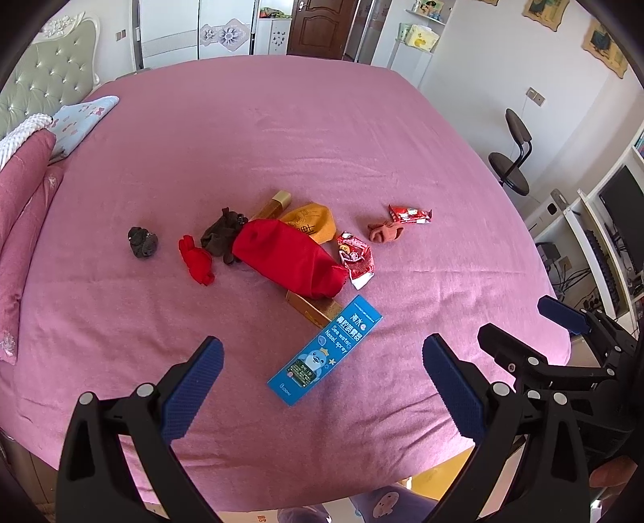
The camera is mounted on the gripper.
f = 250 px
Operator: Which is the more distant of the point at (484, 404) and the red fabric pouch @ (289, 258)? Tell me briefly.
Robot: Farther: the red fabric pouch @ (289, 258)
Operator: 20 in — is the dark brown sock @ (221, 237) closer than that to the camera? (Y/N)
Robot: Y
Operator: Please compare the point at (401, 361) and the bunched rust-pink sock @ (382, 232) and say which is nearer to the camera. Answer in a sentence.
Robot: The point at (401, 361) is the nearer one.
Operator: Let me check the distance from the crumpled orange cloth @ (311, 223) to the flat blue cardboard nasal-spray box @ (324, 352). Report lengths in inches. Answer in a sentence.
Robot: That's roughly 8.9 in.
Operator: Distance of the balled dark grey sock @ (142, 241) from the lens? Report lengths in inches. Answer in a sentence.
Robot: The depth is 15.0 in.
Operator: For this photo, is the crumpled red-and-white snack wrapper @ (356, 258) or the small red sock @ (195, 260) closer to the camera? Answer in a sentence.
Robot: The small red sock is nearer.
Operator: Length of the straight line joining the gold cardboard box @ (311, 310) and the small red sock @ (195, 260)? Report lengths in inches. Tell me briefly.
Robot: approx 8.3 in
